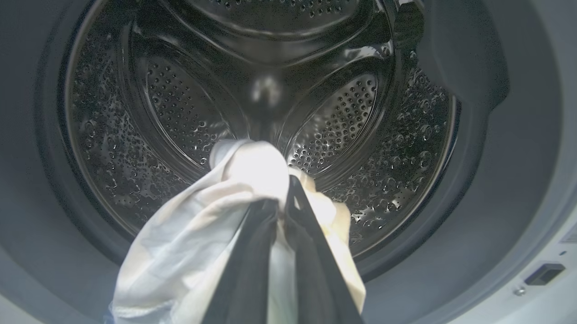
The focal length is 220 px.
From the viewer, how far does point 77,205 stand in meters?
0.186

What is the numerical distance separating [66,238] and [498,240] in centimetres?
30.6

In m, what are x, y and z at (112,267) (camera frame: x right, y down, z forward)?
(-0.162, 0.097, 0.203)

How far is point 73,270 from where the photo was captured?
0.167 metres

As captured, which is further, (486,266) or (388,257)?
(388,257)

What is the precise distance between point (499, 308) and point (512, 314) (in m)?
0.010

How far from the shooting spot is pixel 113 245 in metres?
0.210

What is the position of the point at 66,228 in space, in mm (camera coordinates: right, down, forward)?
(-176, 53, 172)

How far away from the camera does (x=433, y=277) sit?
0.170 metres

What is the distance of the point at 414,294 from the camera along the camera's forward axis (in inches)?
6.99

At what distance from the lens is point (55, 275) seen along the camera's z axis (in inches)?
6.02

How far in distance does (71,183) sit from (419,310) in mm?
297

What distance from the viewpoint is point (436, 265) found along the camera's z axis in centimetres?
17.0

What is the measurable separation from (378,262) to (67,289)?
9.95 inches

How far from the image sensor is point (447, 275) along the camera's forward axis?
161 millimetres

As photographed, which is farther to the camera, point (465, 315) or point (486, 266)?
point (465, 315)
